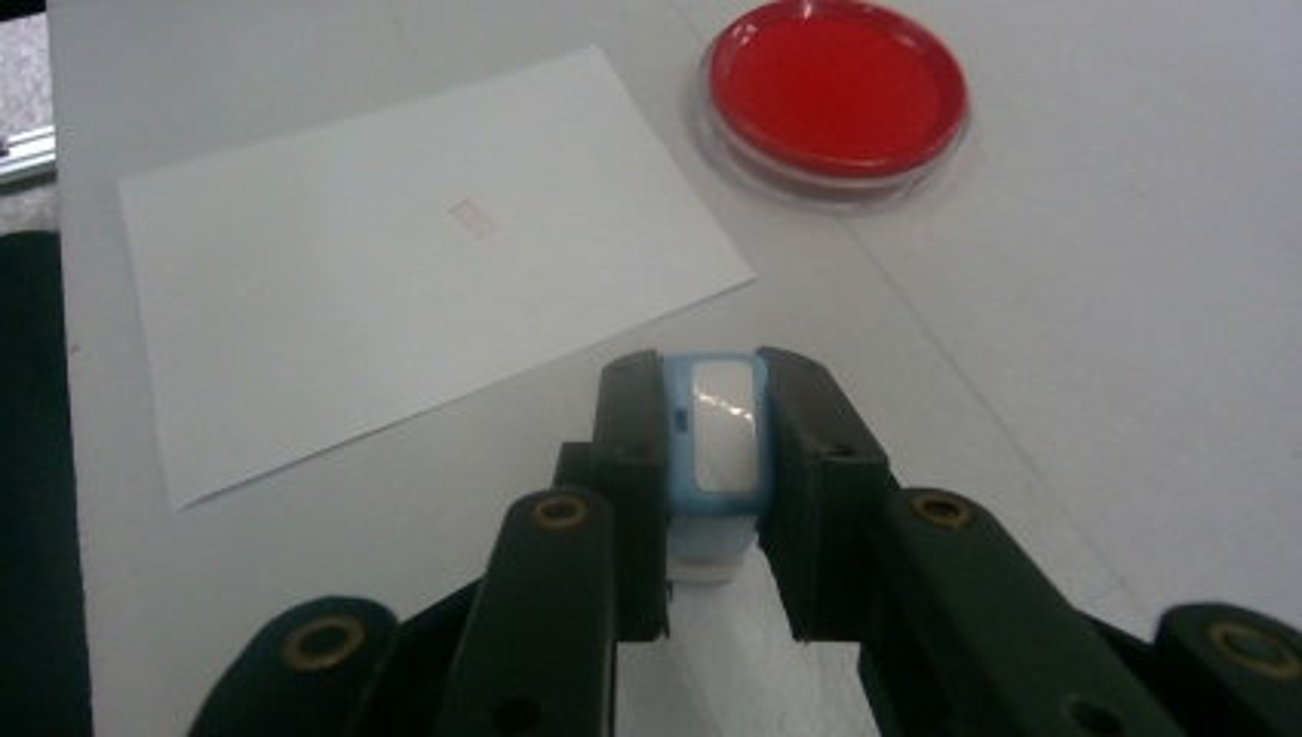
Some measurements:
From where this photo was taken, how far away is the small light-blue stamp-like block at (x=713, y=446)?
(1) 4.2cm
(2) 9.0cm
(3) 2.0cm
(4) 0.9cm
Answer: 2
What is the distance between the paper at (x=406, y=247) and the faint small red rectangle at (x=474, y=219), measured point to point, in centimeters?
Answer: 2.0cm.
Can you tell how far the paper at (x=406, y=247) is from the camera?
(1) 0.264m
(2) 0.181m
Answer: 2
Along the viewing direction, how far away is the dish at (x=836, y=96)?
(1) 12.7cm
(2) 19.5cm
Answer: 2
